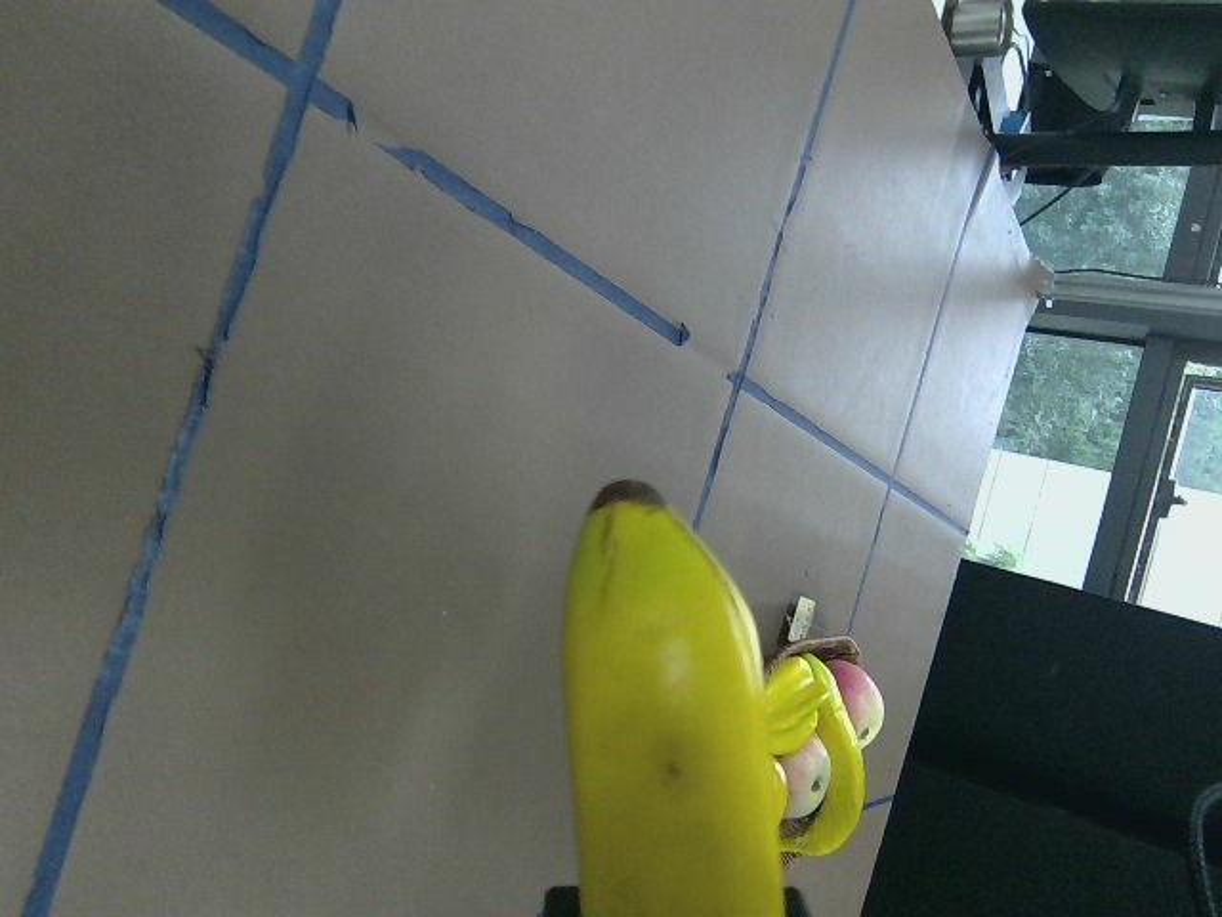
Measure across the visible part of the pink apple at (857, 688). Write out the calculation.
Real span ≈ 7.3 cm
Edge pixels: (847, 662), (876, 735)
Span in the image = sqrt((876 - 847)^2 + (735 - 662)^2) = 79 px
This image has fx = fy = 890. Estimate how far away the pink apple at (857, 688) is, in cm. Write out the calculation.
Depth = focal length * real span / span in the image = 890 * 7.3 / 79 = 82.2 cm
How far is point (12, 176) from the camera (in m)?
0.27
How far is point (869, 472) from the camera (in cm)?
93.2
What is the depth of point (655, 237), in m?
0.54
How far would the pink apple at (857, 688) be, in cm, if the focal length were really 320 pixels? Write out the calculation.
Depth = focal length * real span / span in the image = 320 * 7.3 / 79 = 29.6 cm
